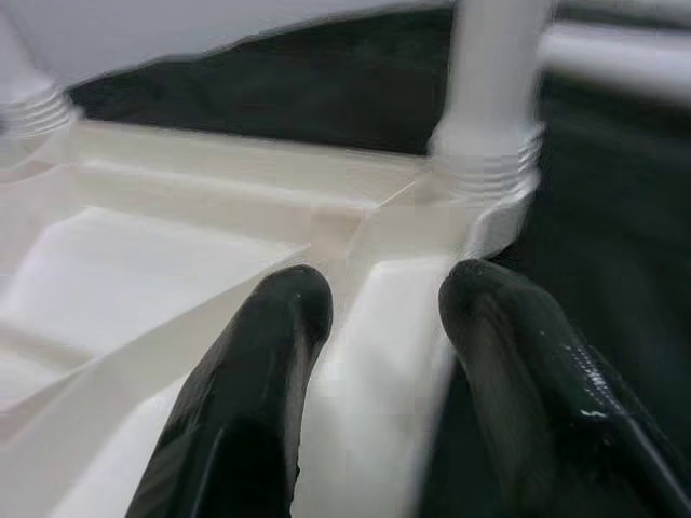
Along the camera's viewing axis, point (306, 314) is 3.1 in out.
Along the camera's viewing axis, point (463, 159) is 8.6 in out.
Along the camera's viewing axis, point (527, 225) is 10.7 in out.
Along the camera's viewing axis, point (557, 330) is 2.6 in out.
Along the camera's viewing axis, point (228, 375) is 2.4 in out.
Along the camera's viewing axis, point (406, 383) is 7.2 in out.
